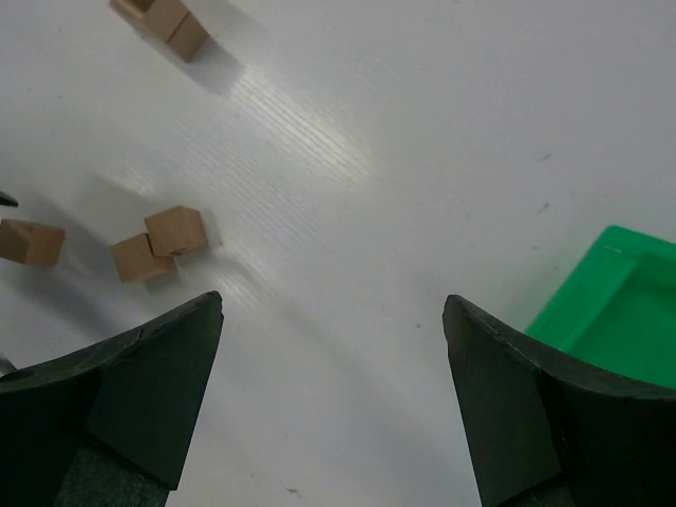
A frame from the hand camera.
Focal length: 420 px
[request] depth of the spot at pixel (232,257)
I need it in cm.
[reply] 32.2 centimeters.
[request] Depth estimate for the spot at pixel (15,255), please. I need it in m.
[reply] 0.315 meters.
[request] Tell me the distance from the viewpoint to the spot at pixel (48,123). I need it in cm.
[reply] 34.8 centimeters.
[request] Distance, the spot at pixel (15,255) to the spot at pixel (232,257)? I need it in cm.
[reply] 16.6 centimeters.
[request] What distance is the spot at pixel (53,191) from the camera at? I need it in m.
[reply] 0.345 meters.
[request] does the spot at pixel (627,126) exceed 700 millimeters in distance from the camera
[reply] No.
